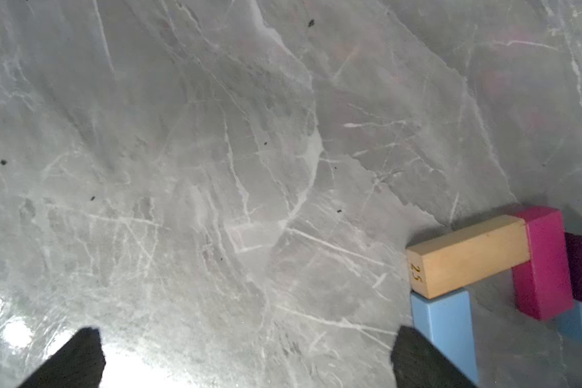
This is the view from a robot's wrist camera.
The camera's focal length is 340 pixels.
How far ahead of your fingertips is the light blue block at (440,316), counting only the way the gripper faces? Use a full sentence.
For the fingertips to be even with the light blue block at (440,316), the arm must advance 2.8 inches.
Which way should the end effector shift to line up with the wooden block at (481,249), left or right? Use a full sentence.
Measured against the claw, the wooden block at (481,249) lies right.
Figure out whether the red block at (542,277) lies left or right of the hand. Use a full sentence.
The lateral correction needed for the red block at (542,277) is to the right.
My fingers vs the light blue block at (440,316): how far apart, left to right? Use a full sentence.
For the fingers to line up with the light blue block at (440,316), the hand should shift 4.1 inches to the right.
